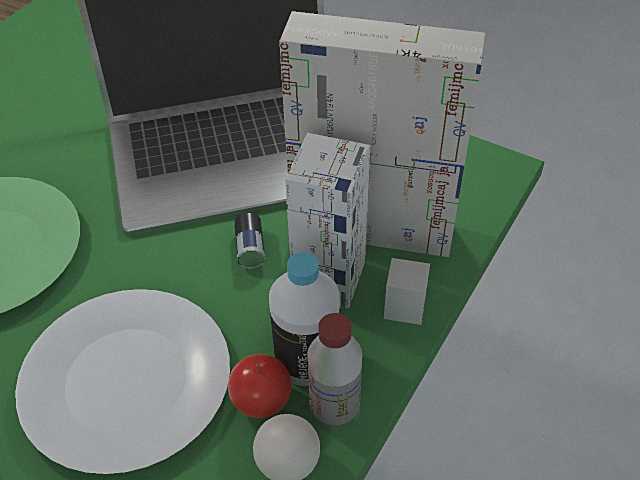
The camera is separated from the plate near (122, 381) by 85.2cm.
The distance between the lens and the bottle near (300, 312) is 76.2cm.
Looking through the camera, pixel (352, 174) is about 78.7cm away.
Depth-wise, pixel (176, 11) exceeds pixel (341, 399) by 28.1cm.
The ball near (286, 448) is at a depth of 73.7cm.
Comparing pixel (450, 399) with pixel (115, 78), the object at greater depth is pixel (450, 399).
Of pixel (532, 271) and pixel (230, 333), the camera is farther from pixel (532, 271).
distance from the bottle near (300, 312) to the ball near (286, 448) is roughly 12.6cm
